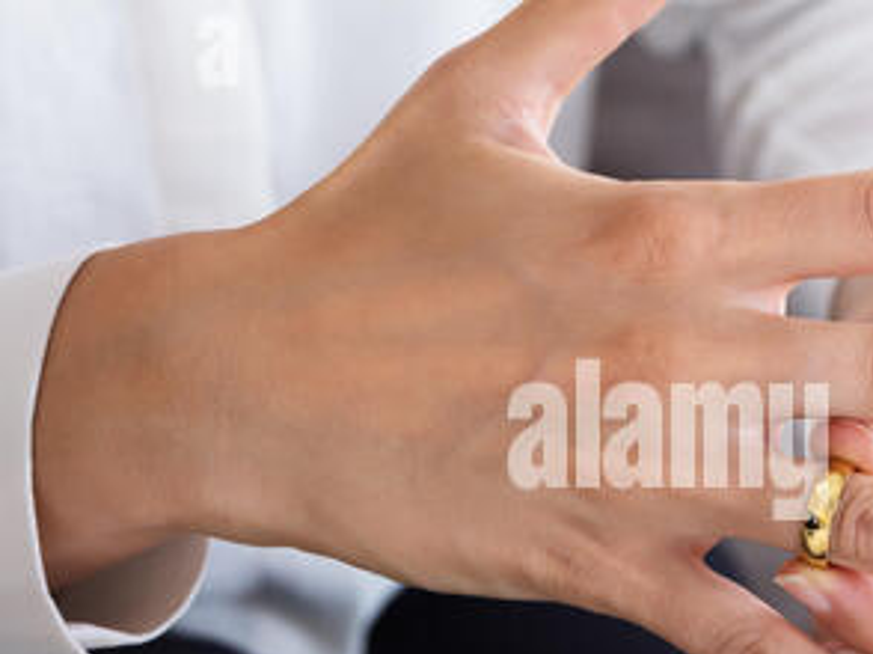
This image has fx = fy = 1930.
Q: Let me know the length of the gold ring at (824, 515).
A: Looks like 0.8 in.
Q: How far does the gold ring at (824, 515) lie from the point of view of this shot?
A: Roughly 13.8 in from the viewpoint.
